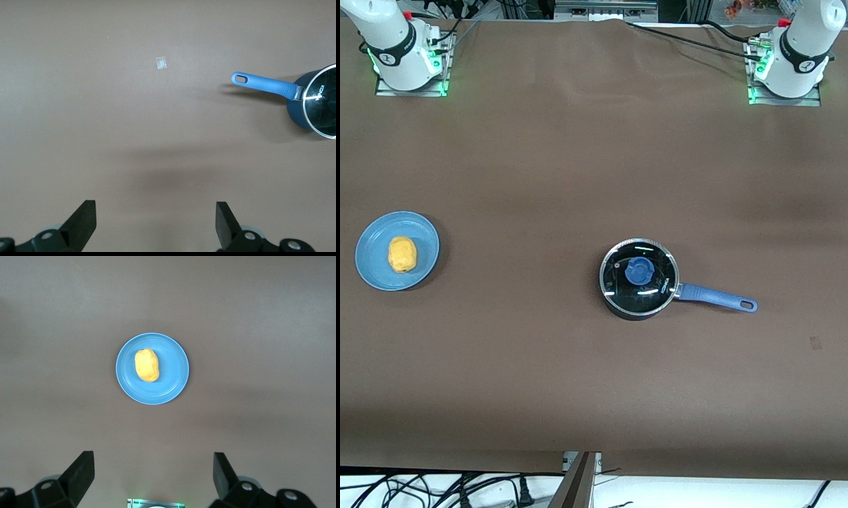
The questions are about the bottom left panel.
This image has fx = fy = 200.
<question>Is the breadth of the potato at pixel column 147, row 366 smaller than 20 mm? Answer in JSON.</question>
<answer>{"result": false}</answer>
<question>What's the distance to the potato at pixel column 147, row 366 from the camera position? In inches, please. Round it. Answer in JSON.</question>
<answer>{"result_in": 21}</answer>
